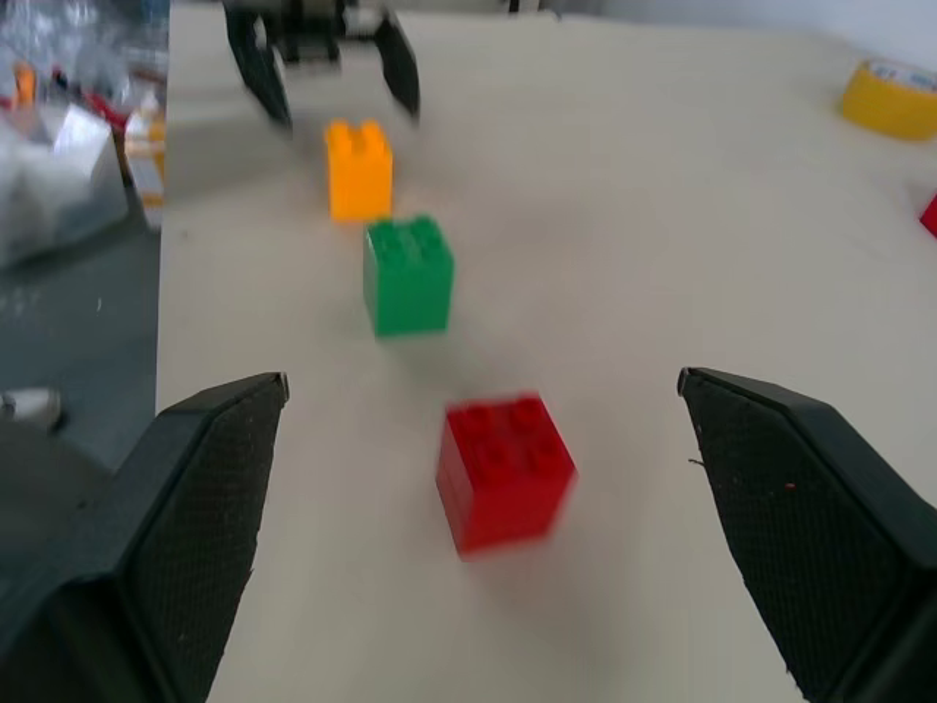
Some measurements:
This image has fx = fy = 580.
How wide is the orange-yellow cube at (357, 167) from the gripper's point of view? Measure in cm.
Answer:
3.1
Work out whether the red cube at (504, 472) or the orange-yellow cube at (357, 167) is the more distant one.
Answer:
orange-yellow cube
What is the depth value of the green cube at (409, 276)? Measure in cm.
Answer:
22.3
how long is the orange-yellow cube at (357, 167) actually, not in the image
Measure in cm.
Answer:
4.9
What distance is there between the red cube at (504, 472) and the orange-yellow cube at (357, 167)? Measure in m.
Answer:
0.188
